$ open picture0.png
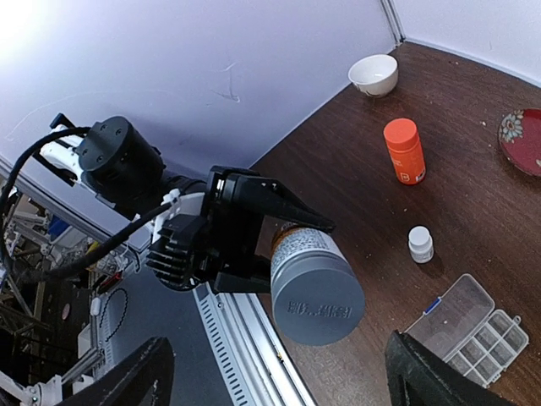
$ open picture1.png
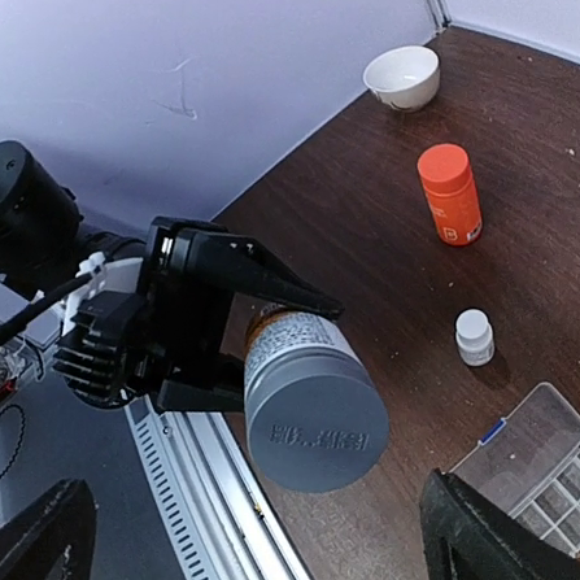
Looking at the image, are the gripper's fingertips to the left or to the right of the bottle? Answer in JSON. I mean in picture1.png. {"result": "left"}
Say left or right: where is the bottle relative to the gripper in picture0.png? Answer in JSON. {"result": "right"}
